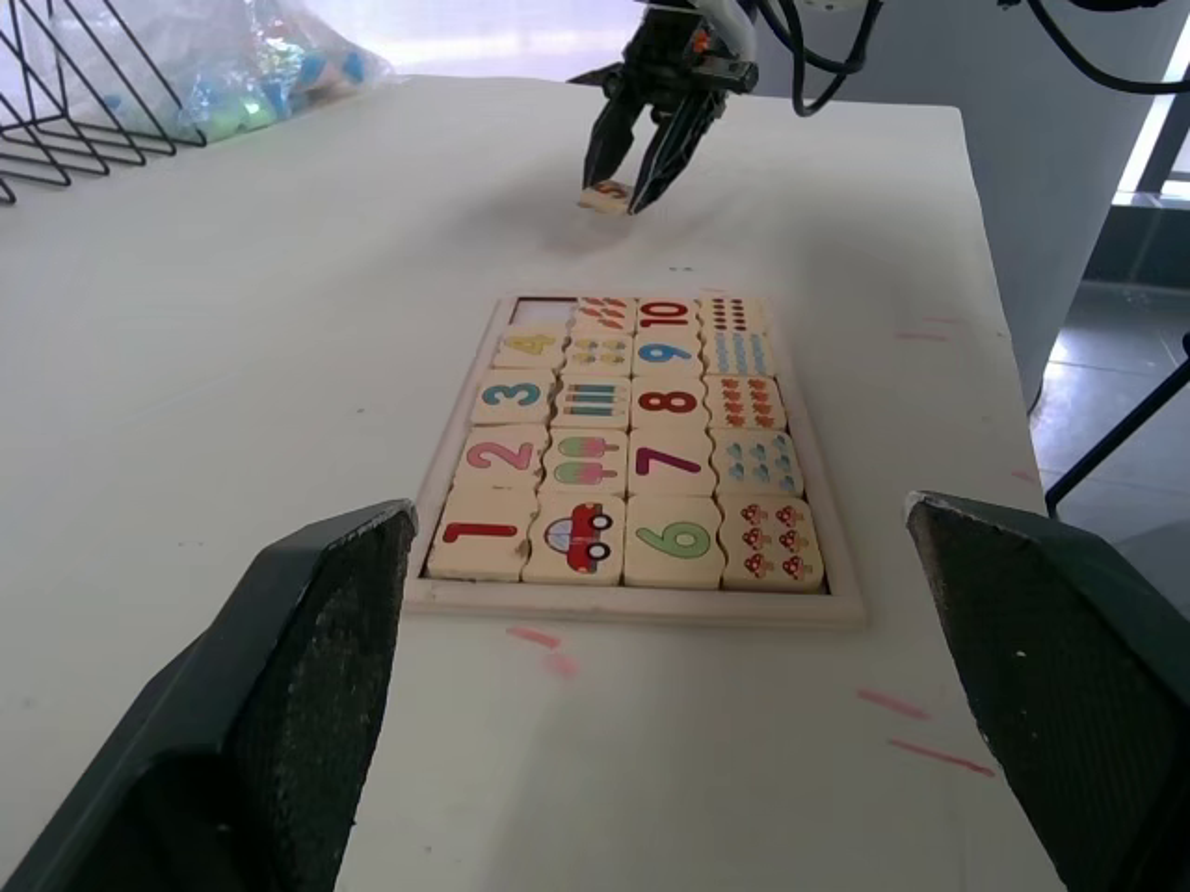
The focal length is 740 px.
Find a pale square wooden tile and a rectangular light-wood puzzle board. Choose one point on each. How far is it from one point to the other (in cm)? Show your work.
Pale square wooden tile: at (480, 539), depth ~ 21.4 cm
Rectangular light-wood puzzle board: at (625, 472), depth ~ 24.2 cm
Offset across the image ~ 4.7 cm
Depth offset = 24.2 - 21.4 = 2.8 cm
Total distance = sqrt(offset across the image**2 + depth offset**2) = sqrt(4.7**2 + 2.8**2) = 5.5 cm
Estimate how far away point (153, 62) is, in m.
0.576
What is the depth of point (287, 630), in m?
0.062
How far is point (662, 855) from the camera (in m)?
0.147
